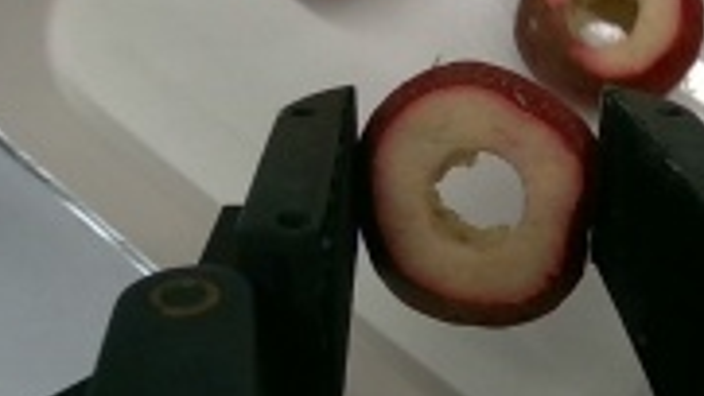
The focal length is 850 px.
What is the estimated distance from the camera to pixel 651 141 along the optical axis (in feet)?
0.266

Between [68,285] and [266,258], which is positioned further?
[68,285]

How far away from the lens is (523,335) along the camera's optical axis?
0.469ft

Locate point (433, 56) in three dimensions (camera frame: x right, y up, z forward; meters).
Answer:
(0.015, 0.025, 0.148)

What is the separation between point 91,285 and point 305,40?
6.4cm

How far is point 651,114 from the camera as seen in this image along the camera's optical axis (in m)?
0.086

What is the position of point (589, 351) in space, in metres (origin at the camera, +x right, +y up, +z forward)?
(0.039, -0.025, 0.140)

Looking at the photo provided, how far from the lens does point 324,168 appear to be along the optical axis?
0.261 feet

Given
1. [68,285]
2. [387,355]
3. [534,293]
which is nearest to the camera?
[534,293]

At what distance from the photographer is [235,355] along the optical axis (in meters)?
0.062

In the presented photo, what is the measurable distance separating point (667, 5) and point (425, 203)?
0.060 metres

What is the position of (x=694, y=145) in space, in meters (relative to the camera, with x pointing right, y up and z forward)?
(0.033, 0.005, 0.080)

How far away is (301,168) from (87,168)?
0.092 metres

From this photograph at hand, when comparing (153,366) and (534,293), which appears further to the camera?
(534,293)

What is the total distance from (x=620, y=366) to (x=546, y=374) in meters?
0.012

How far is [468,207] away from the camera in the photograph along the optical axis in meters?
0.140

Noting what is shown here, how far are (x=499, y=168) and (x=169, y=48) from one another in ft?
0.230

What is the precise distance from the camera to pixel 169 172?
16.4cm

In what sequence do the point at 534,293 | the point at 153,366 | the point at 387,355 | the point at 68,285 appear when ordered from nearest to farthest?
the point at 153,366 → the point at 534,293 → the point at 387,355 → the point at 68,285

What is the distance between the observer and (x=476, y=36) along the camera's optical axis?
0.146 meters

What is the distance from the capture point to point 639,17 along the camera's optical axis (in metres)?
0.121
